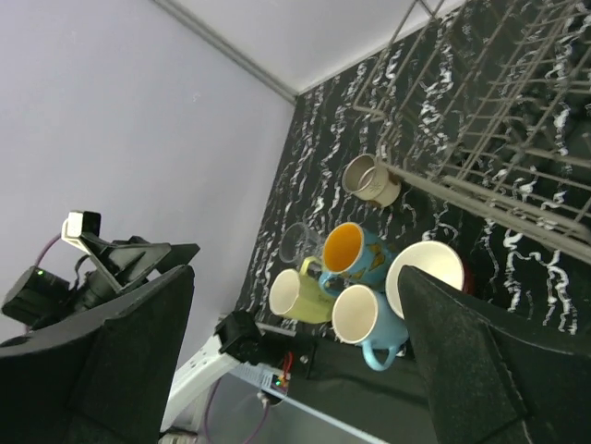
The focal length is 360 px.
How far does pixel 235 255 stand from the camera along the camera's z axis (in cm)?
104.5

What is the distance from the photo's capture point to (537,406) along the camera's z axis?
2.49 inches

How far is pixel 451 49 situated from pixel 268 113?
1.946 ft

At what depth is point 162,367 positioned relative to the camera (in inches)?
4.59

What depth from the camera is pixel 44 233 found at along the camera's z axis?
0.771m

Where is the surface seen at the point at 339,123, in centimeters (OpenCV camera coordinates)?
(10.2, -25.9, 91.4)

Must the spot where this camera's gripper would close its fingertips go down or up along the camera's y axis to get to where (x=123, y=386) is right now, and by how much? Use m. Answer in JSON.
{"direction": "down", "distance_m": 0.021}

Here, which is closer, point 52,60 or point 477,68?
point 477,68

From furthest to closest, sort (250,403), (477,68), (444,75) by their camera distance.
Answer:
(250,403), (444,75), (477,68)

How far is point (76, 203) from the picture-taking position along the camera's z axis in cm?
81.1

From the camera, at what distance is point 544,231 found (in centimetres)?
31.2

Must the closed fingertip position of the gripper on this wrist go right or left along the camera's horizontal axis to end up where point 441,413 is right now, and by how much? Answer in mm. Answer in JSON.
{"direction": "right", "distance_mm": 44}

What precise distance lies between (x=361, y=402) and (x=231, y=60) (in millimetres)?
970

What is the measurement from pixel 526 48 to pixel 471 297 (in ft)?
2.138

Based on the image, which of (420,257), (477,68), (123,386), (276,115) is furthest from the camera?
(276,115)

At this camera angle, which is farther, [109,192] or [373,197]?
[109,192]

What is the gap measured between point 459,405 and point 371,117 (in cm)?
79.4

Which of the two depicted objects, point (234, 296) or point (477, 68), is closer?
point (477, 68)

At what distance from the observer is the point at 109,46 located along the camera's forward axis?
0.869 metres

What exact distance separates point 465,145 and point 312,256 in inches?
12.64

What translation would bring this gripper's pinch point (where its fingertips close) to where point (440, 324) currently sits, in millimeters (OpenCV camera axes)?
(43, 9, -44)

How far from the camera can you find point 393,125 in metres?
0.722

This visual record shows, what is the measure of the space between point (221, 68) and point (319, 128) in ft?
1.156

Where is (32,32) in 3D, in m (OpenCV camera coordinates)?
(-0.578, -0.419, 0.777)

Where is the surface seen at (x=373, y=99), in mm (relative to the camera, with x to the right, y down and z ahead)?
(174, -295, 842)

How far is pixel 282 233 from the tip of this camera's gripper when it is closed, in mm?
777

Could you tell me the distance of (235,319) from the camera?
68.1cm
